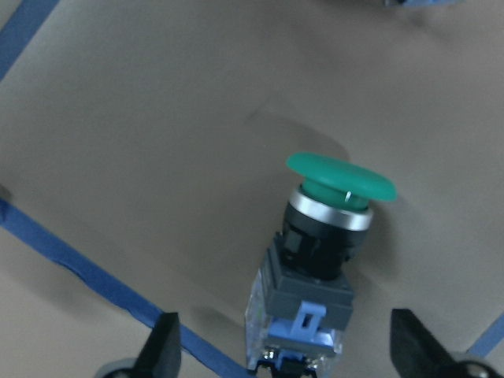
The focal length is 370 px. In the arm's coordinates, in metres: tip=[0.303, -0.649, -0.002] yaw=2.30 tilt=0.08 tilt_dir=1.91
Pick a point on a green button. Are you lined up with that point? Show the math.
Green button: at (331, 227)
Spot straight below the gripper: (282, 321)
Offset right in the picture ≈ 0.011 m
Offset up in the picture ≈ 0.050 m
Picture right, in the arm's axes = (cos(yaw), sin(yaw)) = (cos(2.30), sin(2.30)) = (-0.666, 0.746)
Picture up, in the arm's axes = (-sin(yaw), cos(yaw)) = (-0.746, -0.666)
Move = offset right × picture right + offset up × picture up = 0.011 × (-0.666, 0.746) + 0.050 × (-0.746, -0.666) = (-0.045, -0.025) m
Goal = tip + move = (0.303, -0.649) + (-0.045, -0.025) = (0.258, -0.674) m
Distance to move = √((-0.045)² + (-0.025)²) = 0.051 m
Lined up (within 0.02 m)? 0.051 ≥ 0.02, so no
